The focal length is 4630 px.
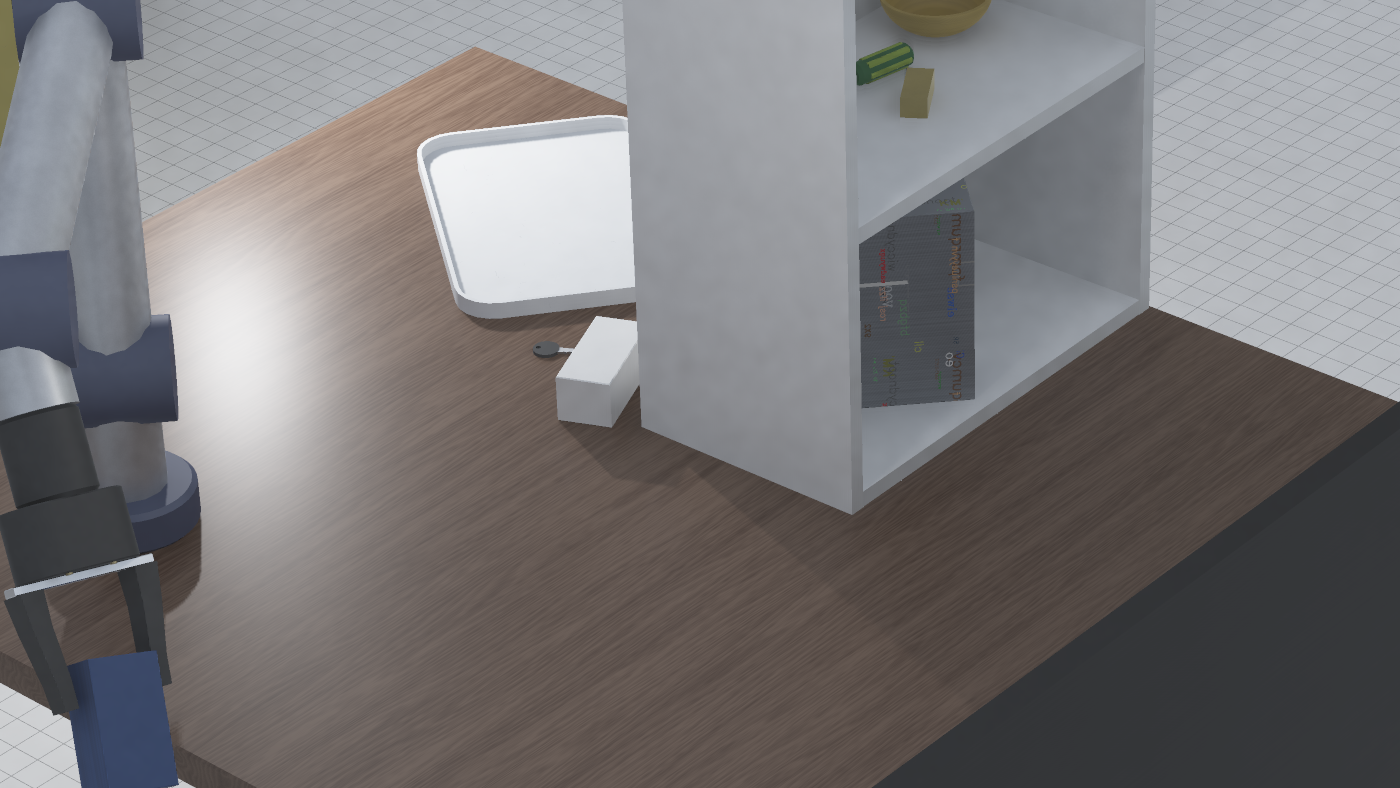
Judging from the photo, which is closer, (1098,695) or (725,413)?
(1098,695)

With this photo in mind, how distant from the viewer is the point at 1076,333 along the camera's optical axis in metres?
3.663

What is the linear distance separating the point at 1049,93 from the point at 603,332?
40.2 cm

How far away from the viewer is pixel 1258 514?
9.965 feet

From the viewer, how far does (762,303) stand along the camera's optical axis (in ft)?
11.281

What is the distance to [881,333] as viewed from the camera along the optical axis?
3.543 m

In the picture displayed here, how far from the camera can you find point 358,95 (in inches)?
216.34

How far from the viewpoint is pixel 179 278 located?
3.811 m

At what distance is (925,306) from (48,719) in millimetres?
1247

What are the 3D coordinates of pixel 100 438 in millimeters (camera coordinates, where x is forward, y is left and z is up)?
(3428, 444, -33)

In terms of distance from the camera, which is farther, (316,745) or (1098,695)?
(316,745)

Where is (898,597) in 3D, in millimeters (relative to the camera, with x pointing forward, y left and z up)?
(3377, -145, -148)

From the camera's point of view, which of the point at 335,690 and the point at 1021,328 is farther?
the point at 1021,328

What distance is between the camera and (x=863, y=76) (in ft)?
11.598

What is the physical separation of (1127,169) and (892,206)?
0.336m

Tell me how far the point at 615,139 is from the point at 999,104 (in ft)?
1.838

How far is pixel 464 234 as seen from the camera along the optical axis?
12.640 feet

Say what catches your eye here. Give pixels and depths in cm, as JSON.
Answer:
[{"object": "key", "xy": [549, 349], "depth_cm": 368.9}, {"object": "block", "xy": [917, 93], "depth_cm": 349.7}]
